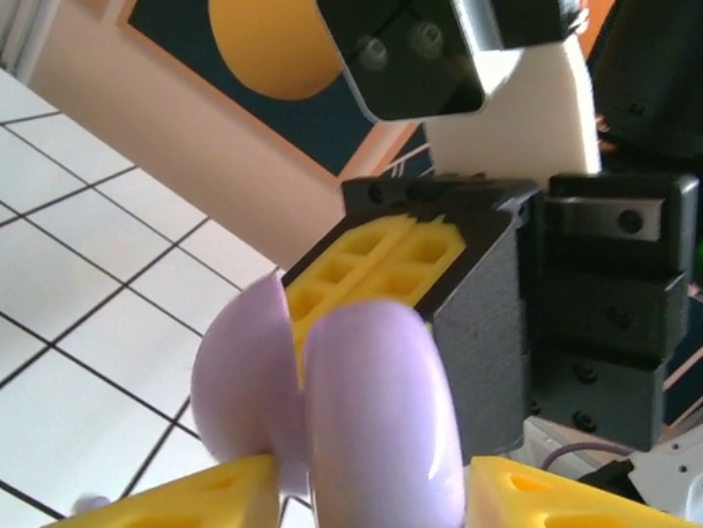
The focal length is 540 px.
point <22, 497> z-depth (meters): 0.287
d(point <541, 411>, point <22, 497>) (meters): 0.284
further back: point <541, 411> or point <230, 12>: point <230, 12>
